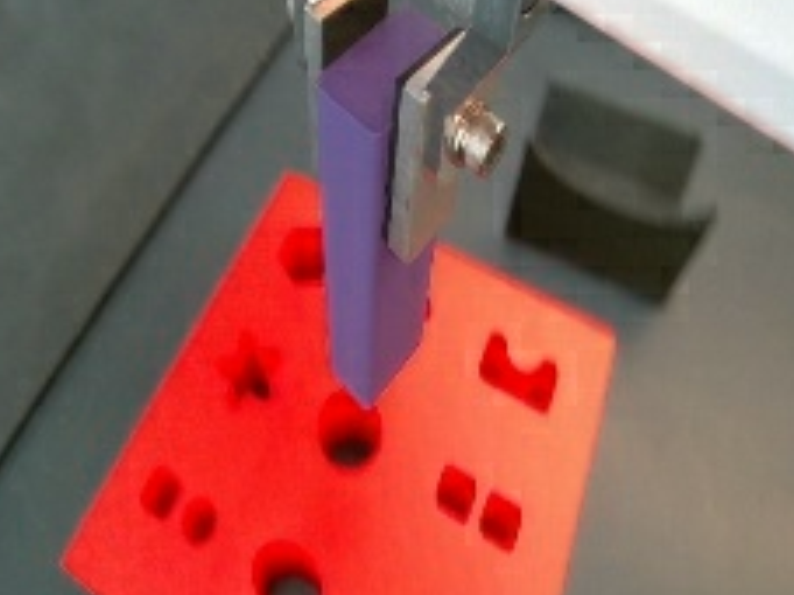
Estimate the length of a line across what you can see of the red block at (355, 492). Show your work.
Physical size ~ 22.9 cm
Opposite edges: (155, 395), (561, 592)
Size in pixels = sqrt((561 - 155)**2 + (592 - 395)**2) = 451 px
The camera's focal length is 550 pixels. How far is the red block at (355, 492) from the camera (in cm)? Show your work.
Distance from the camera = focal length * physical size / size in pixels = 550 * 22.9 / 451 = 27.9 cm
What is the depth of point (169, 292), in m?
0.406
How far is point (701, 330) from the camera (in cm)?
37.9
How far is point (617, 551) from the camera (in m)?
0.318
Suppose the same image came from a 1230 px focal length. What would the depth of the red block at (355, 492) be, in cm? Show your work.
Distance from the camera = focal length * physical size / size in pixels = 1230 * 22.9 / 451 = 62.5 cm
